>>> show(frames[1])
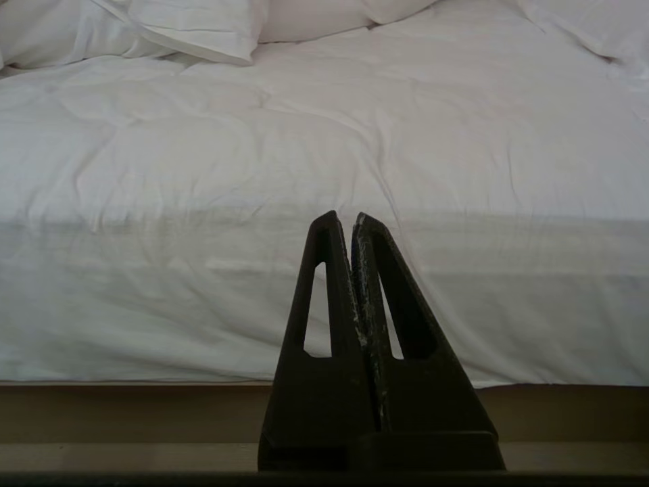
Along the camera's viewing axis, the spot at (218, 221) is 41.7 cm out.
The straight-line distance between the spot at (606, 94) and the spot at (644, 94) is 4.2 cm.
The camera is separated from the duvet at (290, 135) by 46.0 cm.
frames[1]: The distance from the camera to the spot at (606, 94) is 56.1 cm.
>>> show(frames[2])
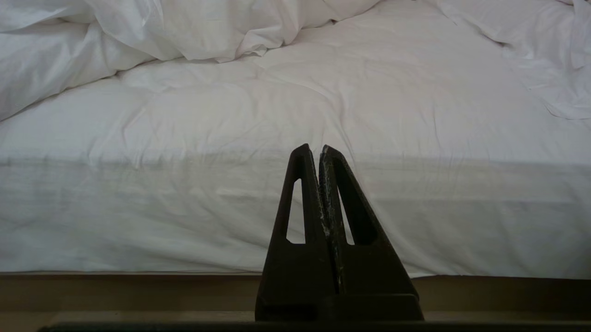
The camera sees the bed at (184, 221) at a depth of 43.6 cm.
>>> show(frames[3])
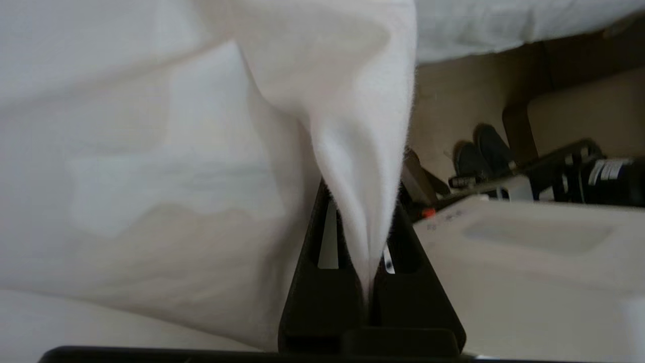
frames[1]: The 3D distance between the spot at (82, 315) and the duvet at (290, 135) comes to 29.0 cm.
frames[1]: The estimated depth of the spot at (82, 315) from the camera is 45.7 cm.
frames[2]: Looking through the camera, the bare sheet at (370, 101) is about 44.6 cm away.
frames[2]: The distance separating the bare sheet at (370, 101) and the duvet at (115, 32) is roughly 41.9 cm.
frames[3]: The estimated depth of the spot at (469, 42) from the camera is 61.0 cm.
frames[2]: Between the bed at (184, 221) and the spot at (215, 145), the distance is 12.7 cm.
